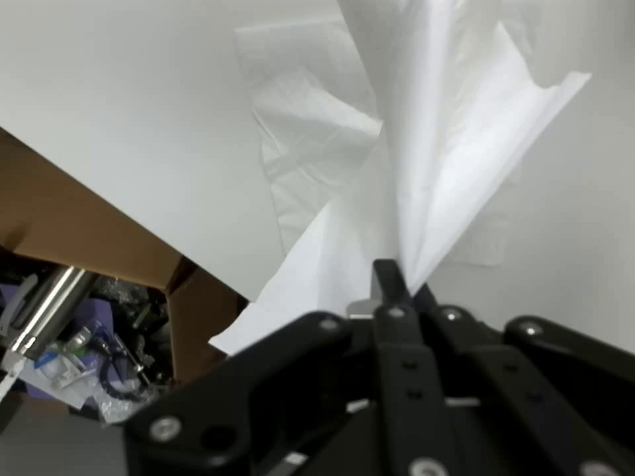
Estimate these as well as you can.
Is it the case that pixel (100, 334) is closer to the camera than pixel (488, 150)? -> no
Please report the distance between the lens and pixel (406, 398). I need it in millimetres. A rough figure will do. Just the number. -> 88
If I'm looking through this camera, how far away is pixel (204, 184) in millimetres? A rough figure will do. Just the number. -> 444
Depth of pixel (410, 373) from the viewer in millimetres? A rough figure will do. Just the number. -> 95
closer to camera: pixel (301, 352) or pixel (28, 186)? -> pixel (301, 352)
